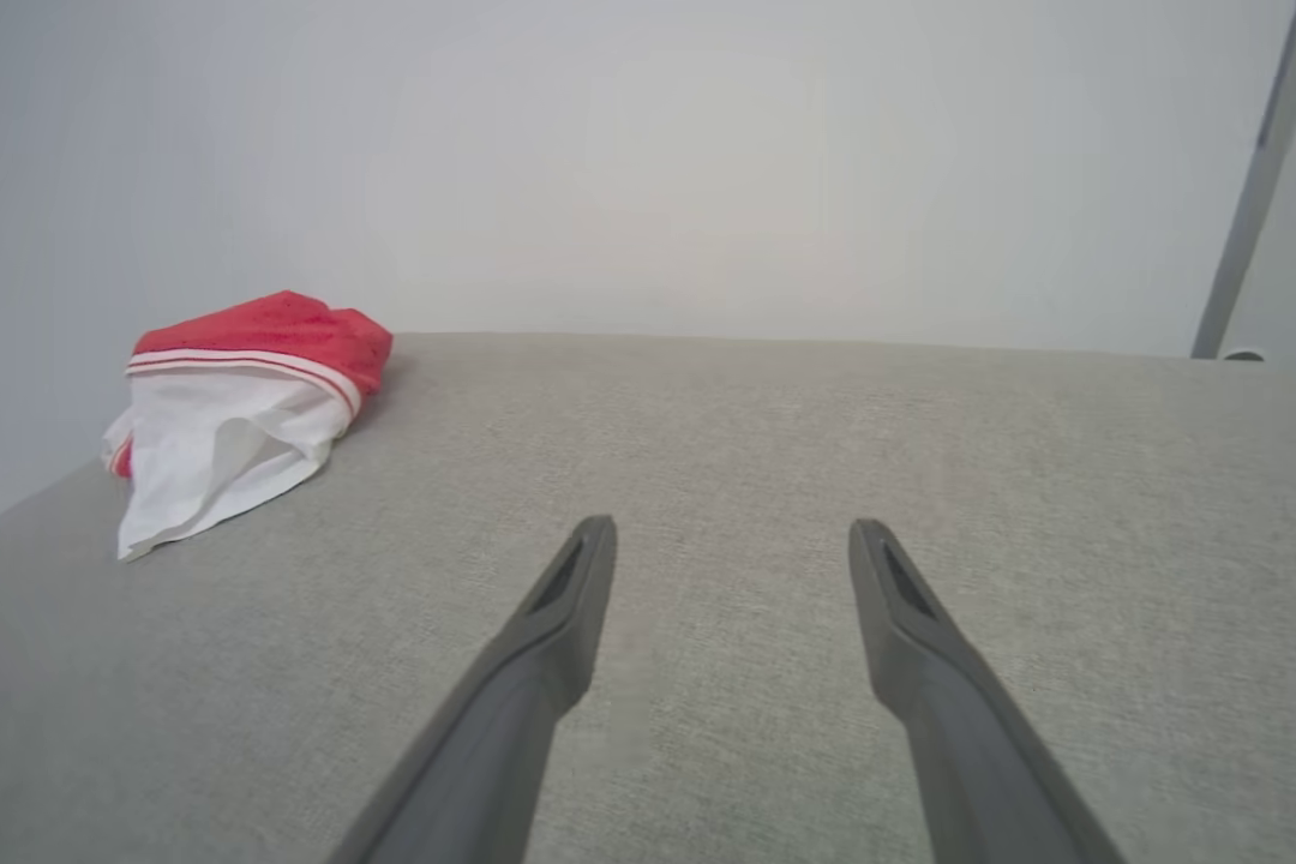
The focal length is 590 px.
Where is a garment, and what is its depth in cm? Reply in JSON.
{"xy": [239, 407], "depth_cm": 36.0}
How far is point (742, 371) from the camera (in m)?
0.40
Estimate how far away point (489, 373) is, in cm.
46.1
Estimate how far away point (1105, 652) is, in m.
0.20
